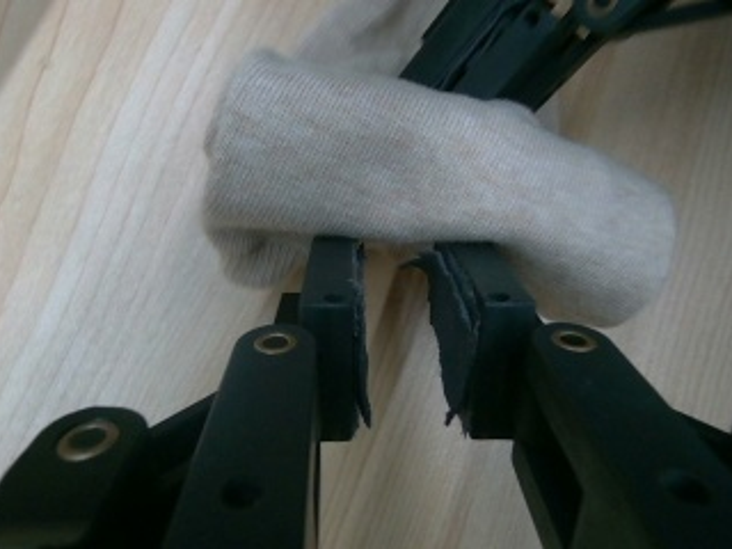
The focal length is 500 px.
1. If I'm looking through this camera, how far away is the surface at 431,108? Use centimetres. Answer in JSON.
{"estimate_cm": 7}
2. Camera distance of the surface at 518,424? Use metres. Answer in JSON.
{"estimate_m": 0.08}
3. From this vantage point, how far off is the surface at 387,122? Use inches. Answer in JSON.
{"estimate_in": 3}
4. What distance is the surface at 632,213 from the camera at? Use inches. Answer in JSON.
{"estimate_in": 3}
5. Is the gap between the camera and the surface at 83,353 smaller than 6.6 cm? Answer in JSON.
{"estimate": false}
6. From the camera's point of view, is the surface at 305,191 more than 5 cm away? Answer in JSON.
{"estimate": true}
